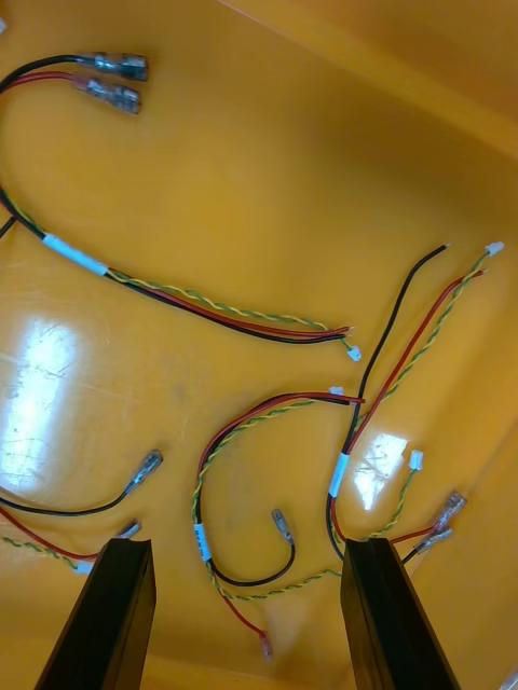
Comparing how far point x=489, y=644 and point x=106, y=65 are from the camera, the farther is point x=489, y=644.
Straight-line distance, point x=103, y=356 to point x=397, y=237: 12.8 cm.
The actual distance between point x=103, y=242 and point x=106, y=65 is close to 5.7 cm.
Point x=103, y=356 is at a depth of 17.4 cm.
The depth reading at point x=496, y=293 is 18.0 cm.
